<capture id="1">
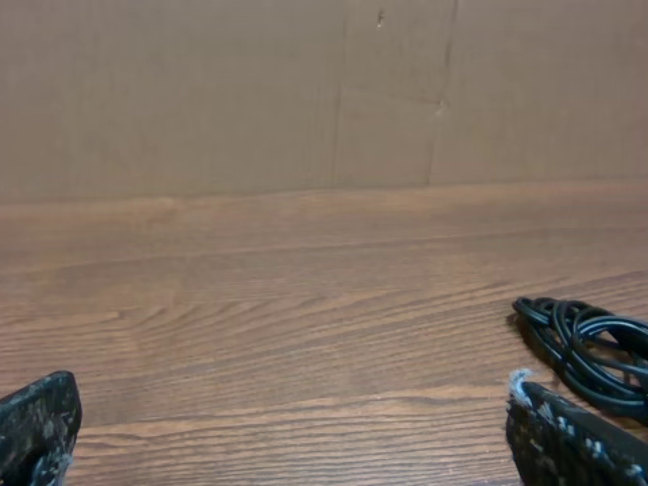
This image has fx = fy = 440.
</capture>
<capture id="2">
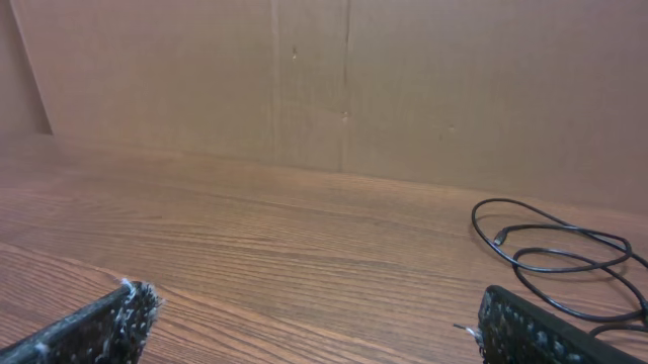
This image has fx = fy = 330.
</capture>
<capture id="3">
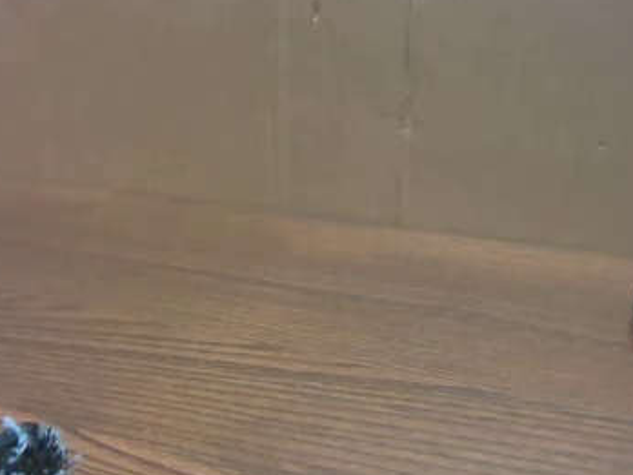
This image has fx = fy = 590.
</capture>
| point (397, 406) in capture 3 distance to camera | 385 mm. |
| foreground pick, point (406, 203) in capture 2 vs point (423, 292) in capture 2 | Point (423, 292) in capture 2. |
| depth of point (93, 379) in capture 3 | 424 mm. |
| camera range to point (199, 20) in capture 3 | 661 mm. |
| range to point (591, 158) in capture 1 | 711 mm. |
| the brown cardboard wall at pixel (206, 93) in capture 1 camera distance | 548 mm. |
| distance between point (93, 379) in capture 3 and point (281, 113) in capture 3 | 357 mm. |
